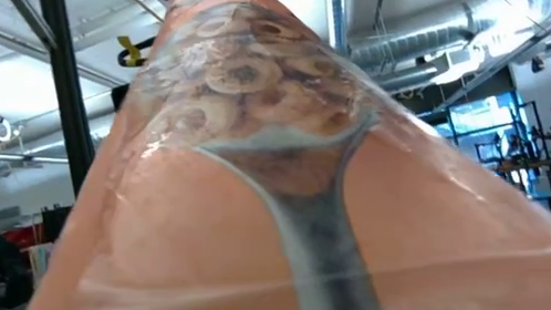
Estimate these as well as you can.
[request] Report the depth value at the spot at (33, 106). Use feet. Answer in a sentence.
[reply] In camera coordinates, the spot at (33, 106) has a depth of 13.7 feet.
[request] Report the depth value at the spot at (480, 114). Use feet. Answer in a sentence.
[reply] In camera coordinates, the spot at (480, 114) has a depth of 14.3 feet.
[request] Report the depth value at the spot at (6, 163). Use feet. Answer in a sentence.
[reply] In camera coordinates, the spot at (6, 163) has a depth of 14.4 feet.
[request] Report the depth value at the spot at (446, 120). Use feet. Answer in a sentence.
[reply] In camera coordinates, the spot at (446, 120) has a depth of 14.7 feet.
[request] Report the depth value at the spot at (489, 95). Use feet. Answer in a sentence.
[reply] In camera coordinates, the spot at (489, 95) has a depth of 14.4 feet.
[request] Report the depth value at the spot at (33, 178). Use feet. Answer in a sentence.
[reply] In camera coordinates, the spot at (33, 178) has a depth of 14.4 feet.
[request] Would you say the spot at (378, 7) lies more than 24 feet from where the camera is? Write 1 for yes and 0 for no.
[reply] 0
